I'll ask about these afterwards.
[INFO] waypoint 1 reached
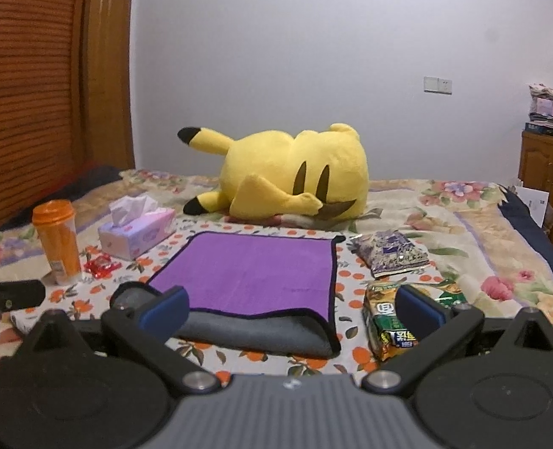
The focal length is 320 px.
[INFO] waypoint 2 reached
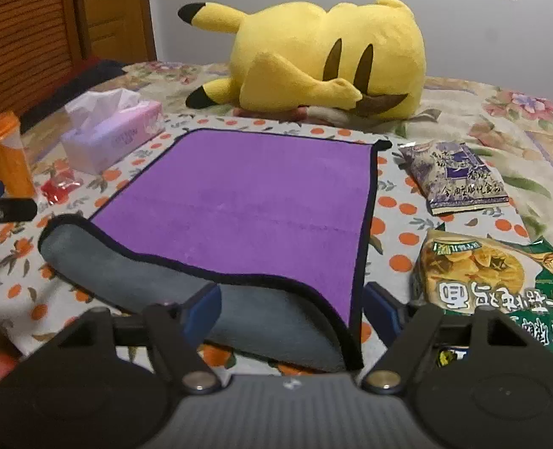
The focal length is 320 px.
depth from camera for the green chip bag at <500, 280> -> Roughly 185 millimeters.
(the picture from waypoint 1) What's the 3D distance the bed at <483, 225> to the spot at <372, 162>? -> Around 1098 millimeters, point to point.
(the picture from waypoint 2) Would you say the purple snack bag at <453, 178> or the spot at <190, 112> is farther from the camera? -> The spot at <190, 112> is further away.
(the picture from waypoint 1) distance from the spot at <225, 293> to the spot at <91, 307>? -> I'd say 216 millimeters.
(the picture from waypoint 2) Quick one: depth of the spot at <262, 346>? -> The camera is 193 millimeters from the spot at <262, 346>.
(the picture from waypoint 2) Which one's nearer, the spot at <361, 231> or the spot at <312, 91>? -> Should be the spot at <361, 231>.
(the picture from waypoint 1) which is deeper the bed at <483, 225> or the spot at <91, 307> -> That's the bed at <483, 225>.
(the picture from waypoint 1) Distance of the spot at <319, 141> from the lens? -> The camera is 764 millimeters from the spot at <319, 141>.
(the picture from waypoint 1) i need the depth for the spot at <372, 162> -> The spot at <372, 162> sits about 1757 millimeters away.
